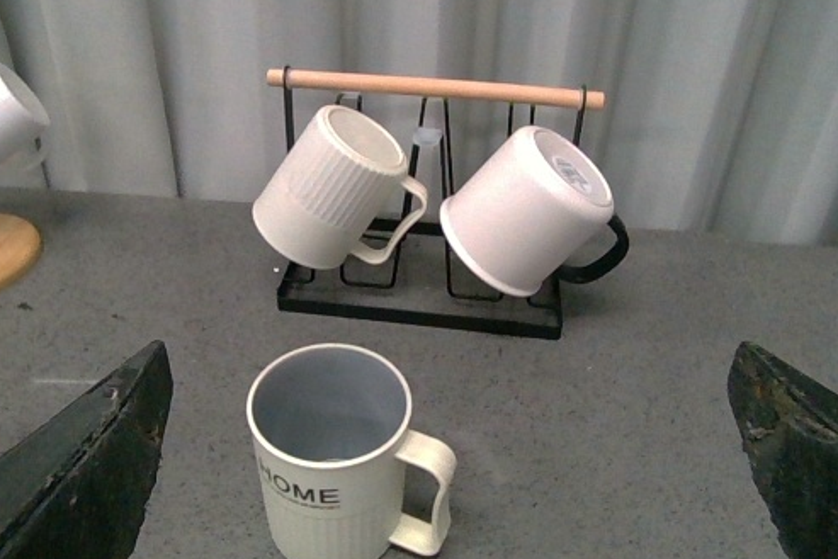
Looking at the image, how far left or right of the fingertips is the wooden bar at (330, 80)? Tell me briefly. It's 4.8cm to the left.
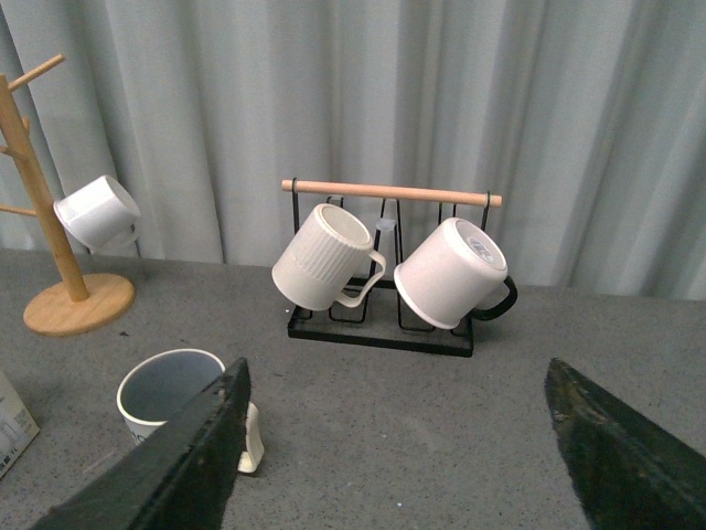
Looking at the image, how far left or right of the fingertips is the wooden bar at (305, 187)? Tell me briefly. It's 6.6cm to the left.
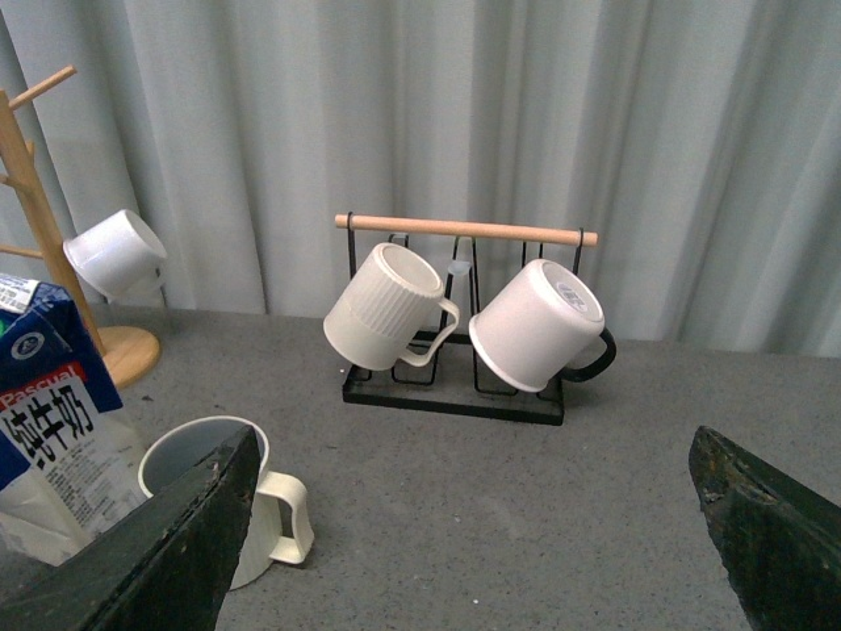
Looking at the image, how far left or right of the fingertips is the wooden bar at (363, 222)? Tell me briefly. It's 6.6cm to the left.
